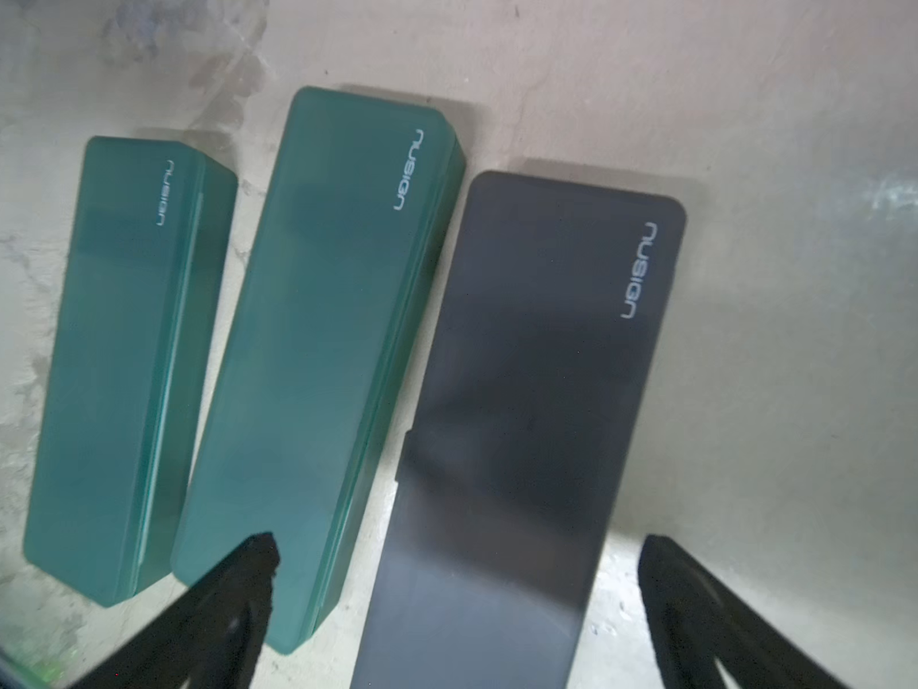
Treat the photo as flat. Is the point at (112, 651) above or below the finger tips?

Below.

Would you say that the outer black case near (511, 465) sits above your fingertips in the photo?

Yes.

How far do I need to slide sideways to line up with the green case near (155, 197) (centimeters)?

13.8 cm to the left.

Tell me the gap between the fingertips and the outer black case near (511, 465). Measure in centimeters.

3.9 cm.

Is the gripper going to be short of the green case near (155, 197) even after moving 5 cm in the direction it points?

Yes.

